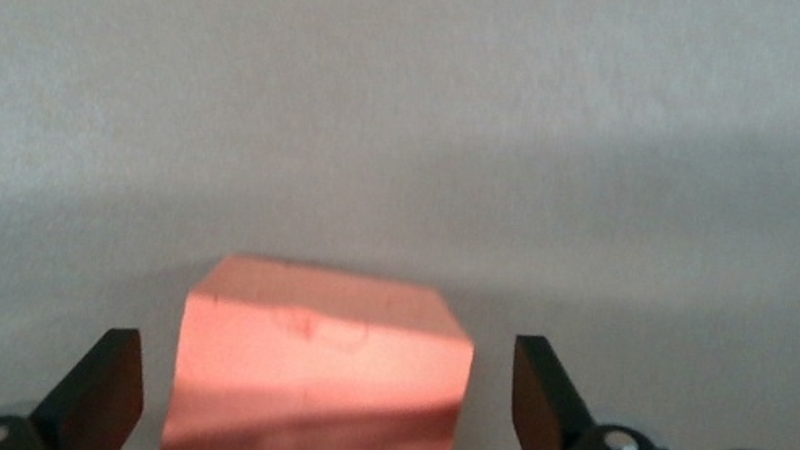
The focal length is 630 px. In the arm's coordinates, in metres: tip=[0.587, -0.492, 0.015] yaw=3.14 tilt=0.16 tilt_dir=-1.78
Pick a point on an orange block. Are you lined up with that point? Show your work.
Orange block: at (316, 395)
Spot straight below the gripper: (328, 371)
Offset right in the image ≈ 0.000 m
Offset up in the image ≈ 0.007 m, ignoring height (the point only appears below the landing spot because of the viewpoint)
Image right, in the arm's axes = (cos(yaw), sin(yaw)) = (cos(3.14), sin(3.14)) = (-1.000, 0.002)
Image up, in the arm's axes = (-sin(yaw), cos(yaw)) = (-0.002, -1.000)
Move = offset right × image right + offset up × image up = 0.000 × (-1.000, 0.002) + 0.007 × (-0.002, -1.000) = (0.000, -0.007) m
Target = tip + move = (0.587, -0.492) + (0.000, -0.007) = (0.587, -0.499) m
Length of the move = √(0.000² + (-0.007)²) = 0.007 m
Lined up (within 0.02 m)? 0.007 < 0.02, so yes
